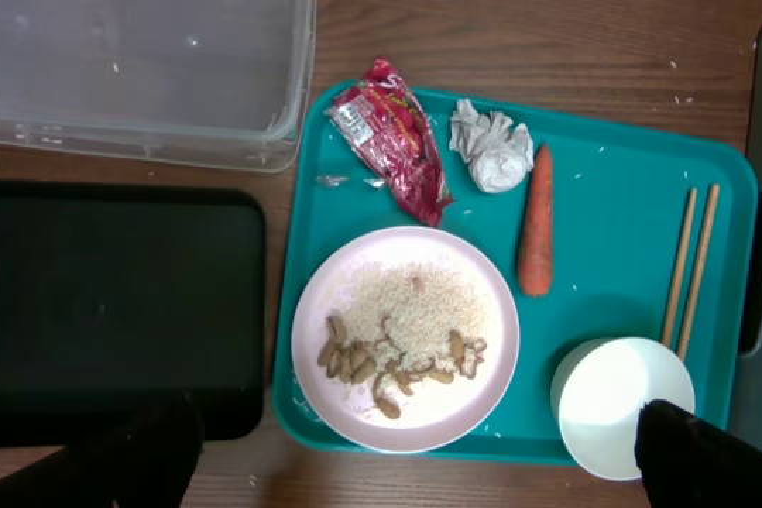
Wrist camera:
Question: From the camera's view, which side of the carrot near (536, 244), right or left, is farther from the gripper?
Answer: right

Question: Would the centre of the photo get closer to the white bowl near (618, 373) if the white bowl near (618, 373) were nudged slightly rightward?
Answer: no

